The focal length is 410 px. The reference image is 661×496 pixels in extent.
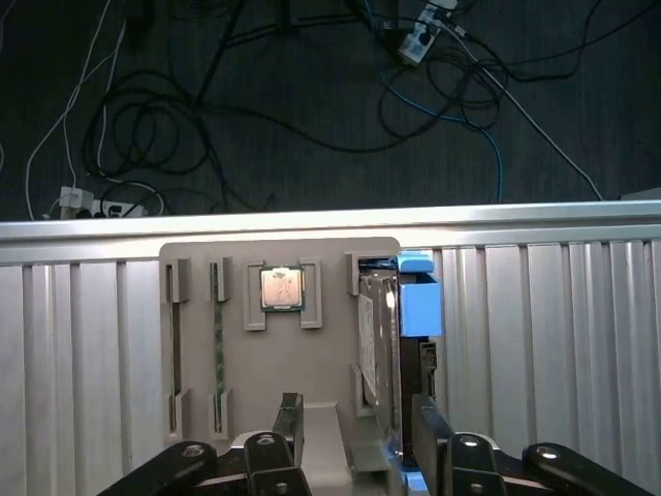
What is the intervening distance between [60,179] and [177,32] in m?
0.534

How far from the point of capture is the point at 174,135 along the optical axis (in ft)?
3.794

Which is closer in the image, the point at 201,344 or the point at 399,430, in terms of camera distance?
the point at 399,430

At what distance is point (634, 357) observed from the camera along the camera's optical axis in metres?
0.365

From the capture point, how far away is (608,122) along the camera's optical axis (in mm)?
1187

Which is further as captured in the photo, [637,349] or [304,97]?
[304,97]

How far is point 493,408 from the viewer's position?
358 millimetres

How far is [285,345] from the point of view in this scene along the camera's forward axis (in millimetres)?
345

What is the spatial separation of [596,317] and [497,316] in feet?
0.301

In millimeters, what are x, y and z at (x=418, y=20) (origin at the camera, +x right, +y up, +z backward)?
(253, 665, -1160)

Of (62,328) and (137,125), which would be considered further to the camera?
(137,125)

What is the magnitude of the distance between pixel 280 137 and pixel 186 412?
0.949 metres

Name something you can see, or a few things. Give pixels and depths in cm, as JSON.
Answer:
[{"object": "disk", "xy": [376, 340], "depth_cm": 24.4}, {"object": "table", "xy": [537, 340], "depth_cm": 36.2}, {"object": "grey tray", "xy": [331, 358], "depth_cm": 34.6}]

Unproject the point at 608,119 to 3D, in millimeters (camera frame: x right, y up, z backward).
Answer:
(818, 391, -1187)

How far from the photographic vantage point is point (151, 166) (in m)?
1.154

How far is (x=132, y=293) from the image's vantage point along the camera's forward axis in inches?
13.73

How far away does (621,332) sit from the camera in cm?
36.5

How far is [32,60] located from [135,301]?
1210mm
